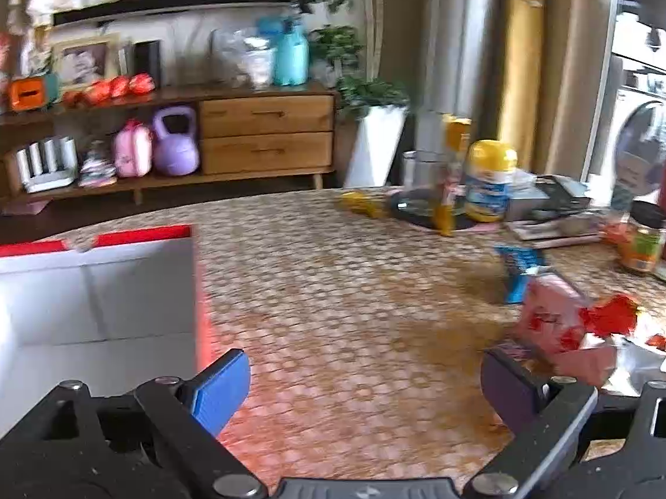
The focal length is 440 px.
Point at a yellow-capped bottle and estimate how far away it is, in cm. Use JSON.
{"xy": [489, 170], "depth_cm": 56.6}
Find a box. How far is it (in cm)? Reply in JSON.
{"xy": [114, 314], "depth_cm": 33.2}
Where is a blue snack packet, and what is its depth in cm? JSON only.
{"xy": [512, 258], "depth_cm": 46.3}
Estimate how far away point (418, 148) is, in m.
1.86
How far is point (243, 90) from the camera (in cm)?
150.9
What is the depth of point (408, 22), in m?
1.67
